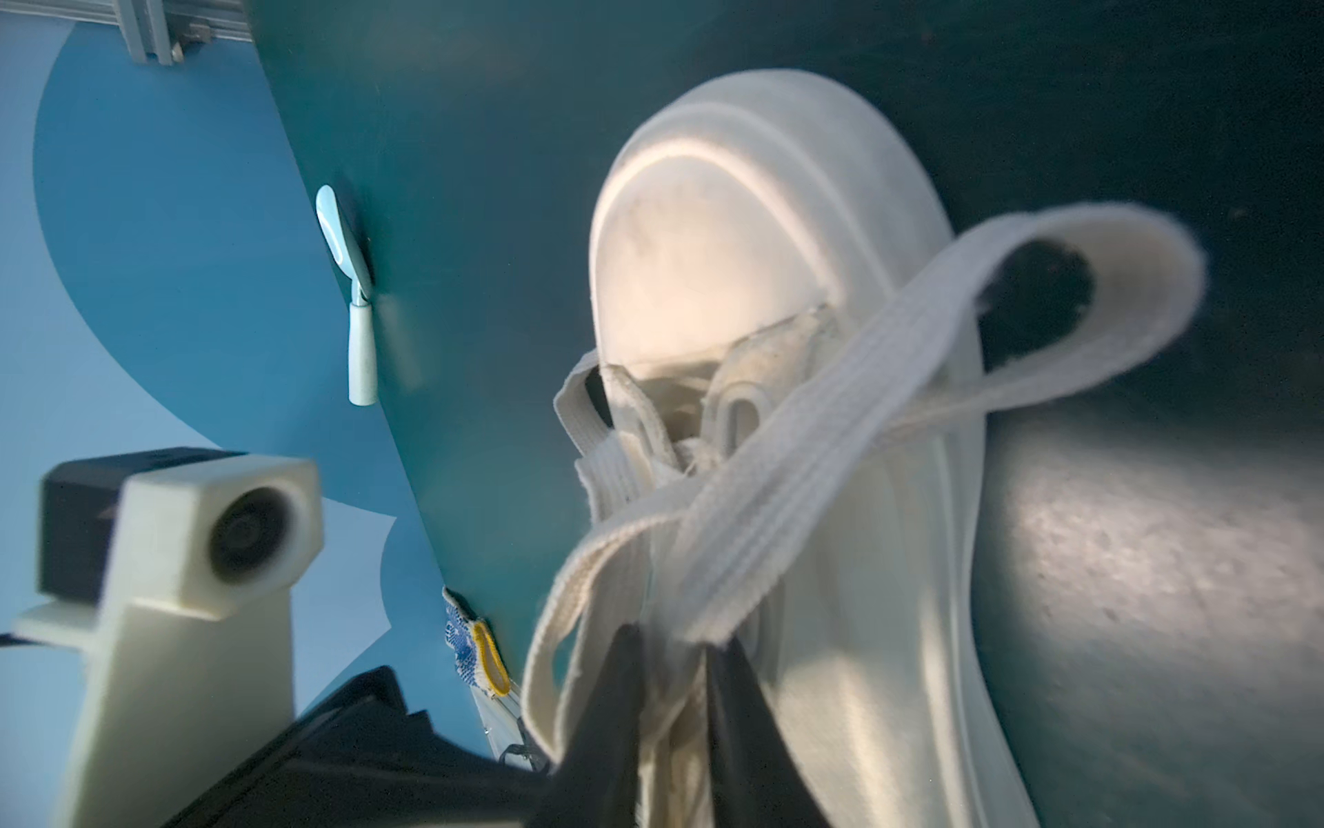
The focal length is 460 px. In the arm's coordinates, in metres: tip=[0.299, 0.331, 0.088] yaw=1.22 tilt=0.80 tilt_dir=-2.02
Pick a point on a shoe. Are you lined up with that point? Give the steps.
Shoe: pixel (825, 254)
Going straight down, the gripper lands at: (834, 484)
Gap right in the picture ≈ 0.010 m
Gap up in the picture ≈ 0.071 m
Picture right, in the arm's axes = (cos(yaw), sin(yaw)) = (cos(1.22), sin(1.22)) = (0.344, 0.939)
Picture up, in the arm's axes = (-sin(yaw), cos(yaw)) = (-0.939, 0.344)
Move = gap right × picture right + gap up × picture up = 0.010 × (0.344, 0.939) + 0.071 × (-0.939, 0.344) = (-0.063, 0.034) m
Goal = tip + move = (0.299, 0.331) + (-0.063, 0.034) = (0.236, 0.365) m
Length of the move = √((-0.063)² + 0.034²) = 0.072 m
Lined up (within 0.02 m)? 0.072 ≥ 0.02, so no
